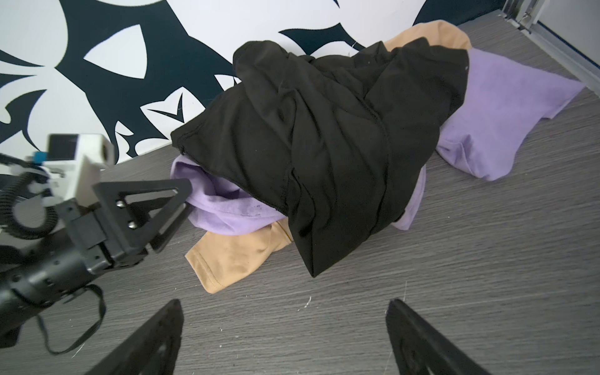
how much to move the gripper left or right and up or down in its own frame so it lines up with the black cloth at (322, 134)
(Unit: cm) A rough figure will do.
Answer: right by 4 and up by 4
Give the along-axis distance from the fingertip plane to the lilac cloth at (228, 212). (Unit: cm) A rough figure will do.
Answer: 14
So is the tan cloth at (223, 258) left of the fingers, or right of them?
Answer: left
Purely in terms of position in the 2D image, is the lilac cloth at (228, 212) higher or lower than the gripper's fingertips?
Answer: Higher
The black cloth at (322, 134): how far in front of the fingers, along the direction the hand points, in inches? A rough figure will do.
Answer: 6
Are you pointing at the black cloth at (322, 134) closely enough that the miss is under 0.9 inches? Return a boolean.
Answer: False
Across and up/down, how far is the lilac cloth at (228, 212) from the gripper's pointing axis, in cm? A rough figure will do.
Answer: left by 7 and down by 4
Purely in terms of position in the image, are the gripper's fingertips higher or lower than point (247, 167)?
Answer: Lower
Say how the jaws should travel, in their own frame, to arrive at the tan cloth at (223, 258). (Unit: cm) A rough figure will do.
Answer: left by 8, down by 11 and forward by 14
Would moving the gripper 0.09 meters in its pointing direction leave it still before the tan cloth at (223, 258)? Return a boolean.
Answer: True
